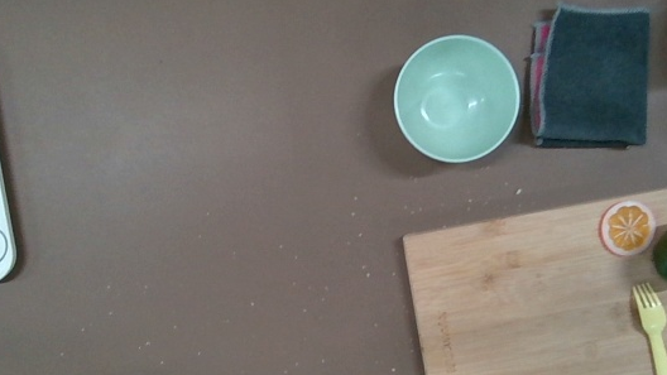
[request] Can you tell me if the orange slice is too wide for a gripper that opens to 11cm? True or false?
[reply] false
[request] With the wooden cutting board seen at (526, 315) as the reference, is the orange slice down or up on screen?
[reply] up
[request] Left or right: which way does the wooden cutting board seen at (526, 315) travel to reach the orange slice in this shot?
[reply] right
